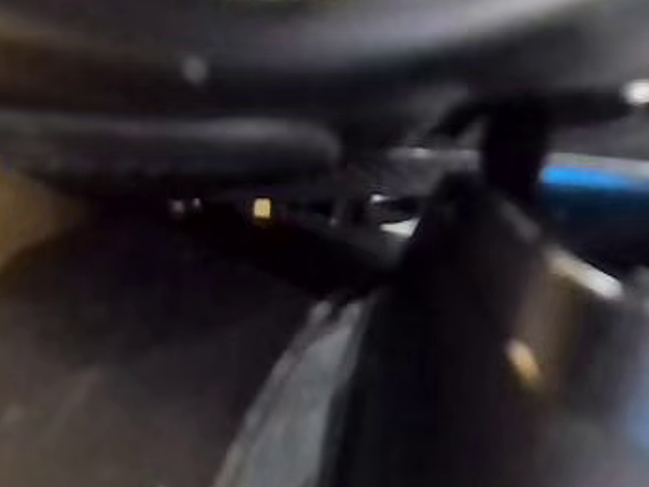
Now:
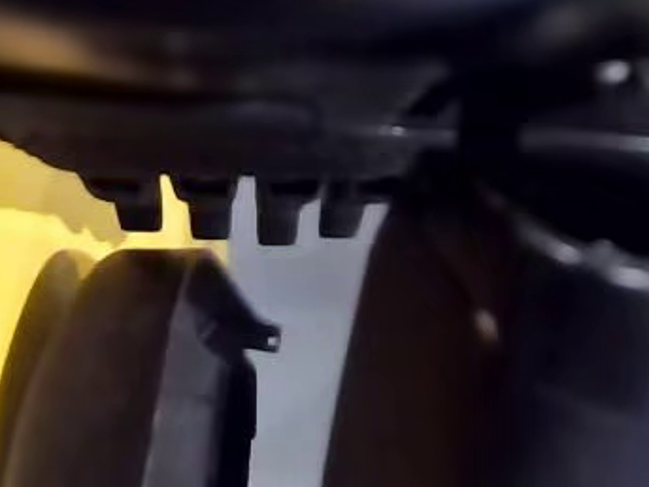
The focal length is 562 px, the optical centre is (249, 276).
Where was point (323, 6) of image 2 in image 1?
moved
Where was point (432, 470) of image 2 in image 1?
on the gripper
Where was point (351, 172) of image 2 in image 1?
on the gripper
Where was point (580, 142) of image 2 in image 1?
moved
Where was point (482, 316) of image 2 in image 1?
on the gripper
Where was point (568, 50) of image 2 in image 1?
on the gripper
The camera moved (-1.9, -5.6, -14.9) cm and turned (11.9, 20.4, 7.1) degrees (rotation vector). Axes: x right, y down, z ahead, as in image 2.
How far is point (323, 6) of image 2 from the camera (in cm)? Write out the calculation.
Same point in image 1: it moved, so can't triangulate
Depth ≈ 4.7 cm
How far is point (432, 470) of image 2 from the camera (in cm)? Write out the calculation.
Same point in image 1: it moves with the camera, so can't triangulate
Depth ≈ 5.5 cm
